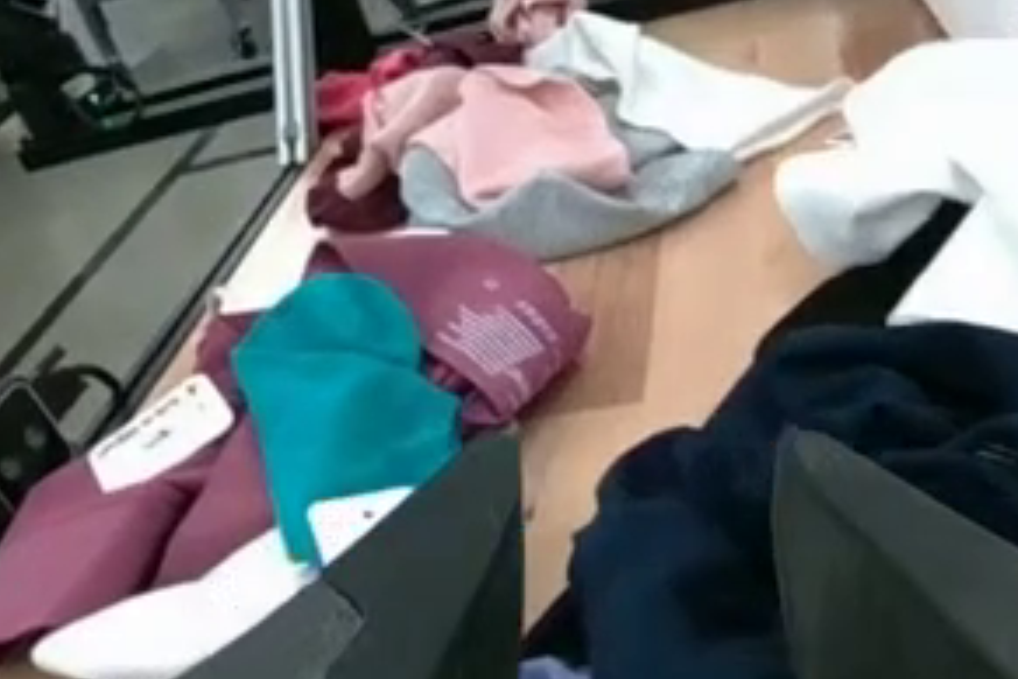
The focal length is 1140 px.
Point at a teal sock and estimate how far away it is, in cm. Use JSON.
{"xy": [351, 411], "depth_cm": 36.4}
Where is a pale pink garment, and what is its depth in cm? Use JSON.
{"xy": [498, 117], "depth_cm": 54.5}
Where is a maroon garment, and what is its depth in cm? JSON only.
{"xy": [92, 547], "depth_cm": 35.9}
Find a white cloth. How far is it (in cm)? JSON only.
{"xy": [722, 110], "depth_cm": 55.2}
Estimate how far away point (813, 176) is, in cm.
39.4
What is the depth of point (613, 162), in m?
0.52
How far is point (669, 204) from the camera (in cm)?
49.0
